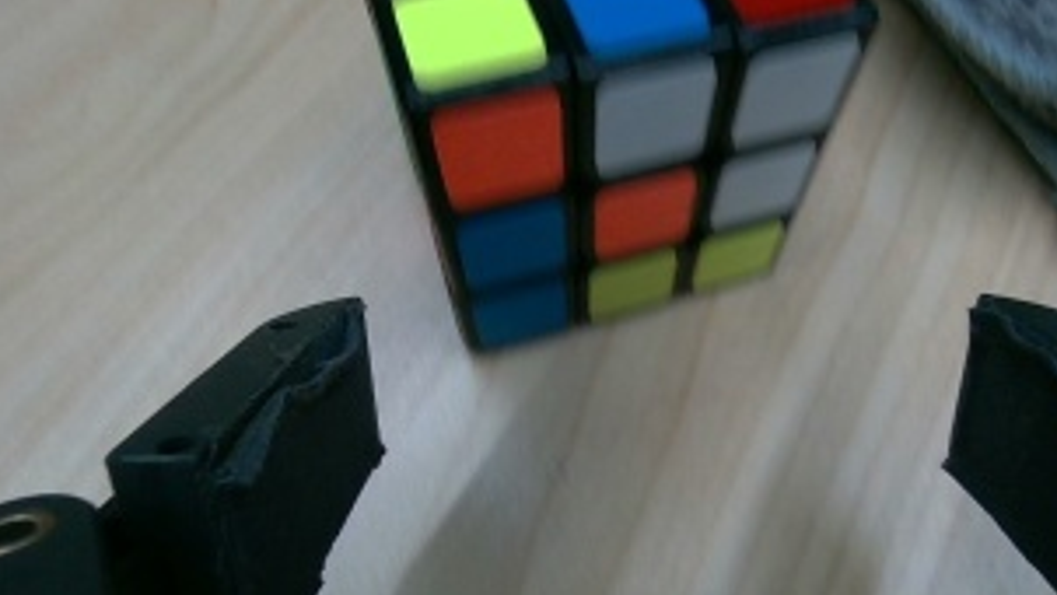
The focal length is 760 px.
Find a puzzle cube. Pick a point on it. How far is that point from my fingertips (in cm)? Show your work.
Where the fingertips would meet: at (681, 411), depth: about 11.4 cm
Puzzle cube: at (617, 113), depth: about 9.0 cm
Ahead = object depth - fingertip depth = 9.0 - 11.4 = -2.4 cm
Right of the fingertips: about -0.9 cm
Down from the fingertips: about -3.7 cm
Straight-line distance = sqrt(ahead^2 + right^2 + down^2) = sqrt((-2.4)^2 + (-0.9)^2 + (-3.7)^2) = 4.5 cm
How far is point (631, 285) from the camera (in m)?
0.126
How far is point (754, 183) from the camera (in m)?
0.112
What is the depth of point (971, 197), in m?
0.151
